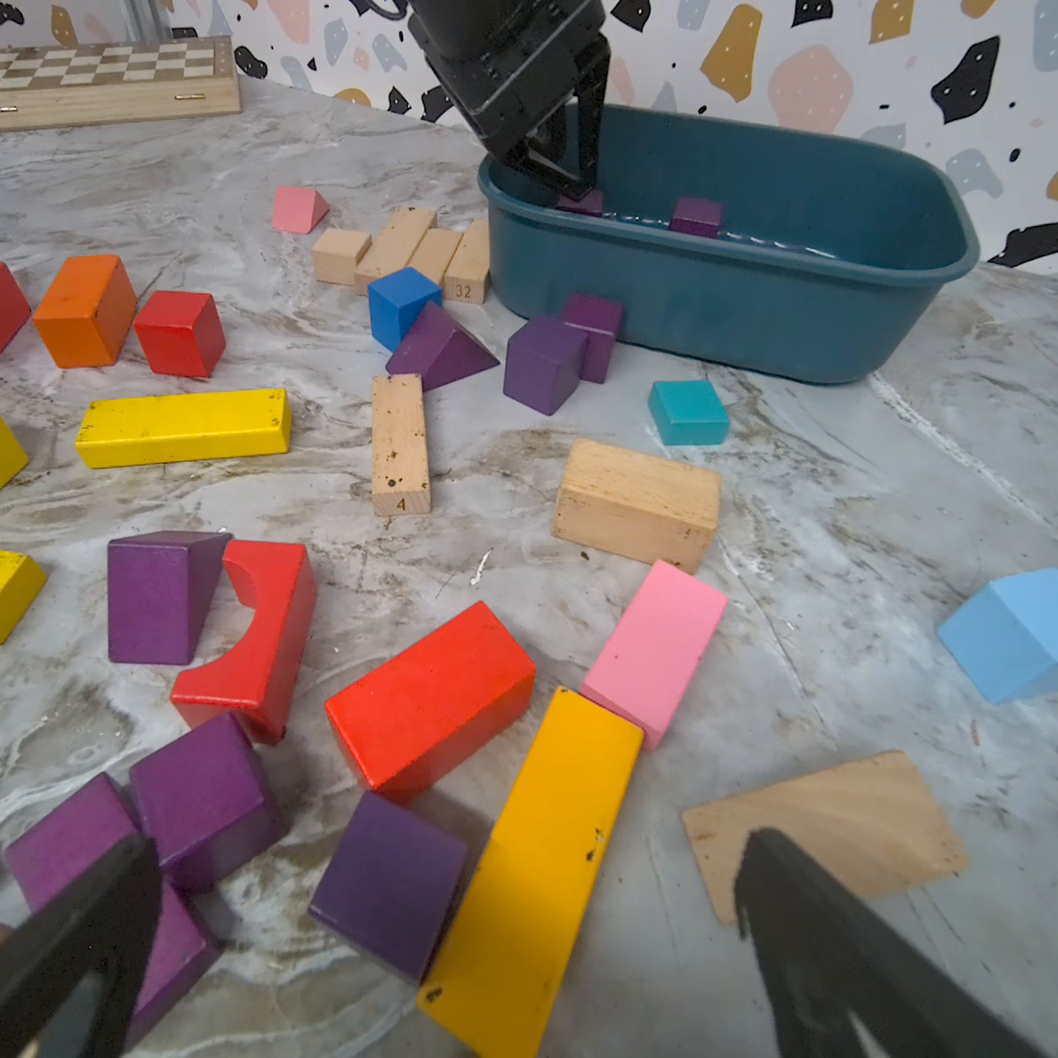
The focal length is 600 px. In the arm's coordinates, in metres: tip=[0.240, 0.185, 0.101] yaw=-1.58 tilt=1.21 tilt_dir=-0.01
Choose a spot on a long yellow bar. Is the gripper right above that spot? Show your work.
Long yellow bar: at (492, 986)
Where the gripper would land: (457, 954)
Gap right in the image ≈ 0.009 m
Gap up in the image ≈ -0.006 m
Image right, in the arm's axes = (cos(yaw), sin(yaw)) = (cos(-1.58), sin(-1.58)) = (-0.009, -1.000)
Image up, in the arm's axes = (-sin(yaw), cos(yaw)) = (1.000, -0.009)
Move = gap right × image right + gap up × image up = 0.009 × (-0.009, -1.000) + (-0.006) × (1.000, -0.009) = (-0.006, -0.009) m
Goal = tip + move = (0.240, 0.185) + (-0.006, -0.009) = (0.234, 0.176) m
Distance to move = √((-0.006)² + (-0.009)²) = 0.011 m
Lined up (within 0.02 m)? 0.011 < 0.02, so yes
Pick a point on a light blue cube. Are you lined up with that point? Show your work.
Light blue cube: at (1026, 637)
Where the gripper would land: (457, 954)
Gap right in the image ≈ 0.184 m
Gap up in the image ≈ 0.080 m
Image right, in the arm's axes = (cos(yaw), sin(yaw)) = (cos(-1.58), sin(-1.58)) = (-0.009, -1.000)
Image up, in the arm's axes = (-sin(yaw), cos(yaw)) = (1.000, -0.009)
Move = gap right × image right + gap up × image up = 0.184 × (-0.009, -1.000) + 0.080 × (1.000, -0.009) = (0.078, -0.185) m
Goal = tip + move = (0.240, 0.185) + (0.078, -0.185) = (0.318, 0.000) m
Distance to move = √(0.078² + (-0.185)²) = 0.201 m
Lined up (within 0.02 m)? 0.201 ≥ 0.02, so no
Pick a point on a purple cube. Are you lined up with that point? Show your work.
Purple cube: at (391, 879)
Where the gripper would land: (457, 954)
Gap right in the image ≈ -0.016 m
Gap up in the image ≈ 0.012 m
Image right, in the arm's axes = (cos(yaw), sin(yaw)) = (cos(-1.58), sin(-1.58)) = (-0.009, -1.000)
Image up, in the arm's axes = (-sin(yaw), cos(yaw)) = (1.000, -0.009)
Move = gap right × image right + gap up × image up = -0.016 × (-0.009, -1.000) + 0.012 × (1.000, -0.009) = (0.012, 0.016) m
Goal = tip + move = (0.240, 0.185) + (0.012, 0.016) = (0.252, 0.201) m
Distance to move = √(0.012² + 0.016²) = 0.02000 m
Lined up (within 0.02 m)? 0.02000 ≥ 0.02, so no
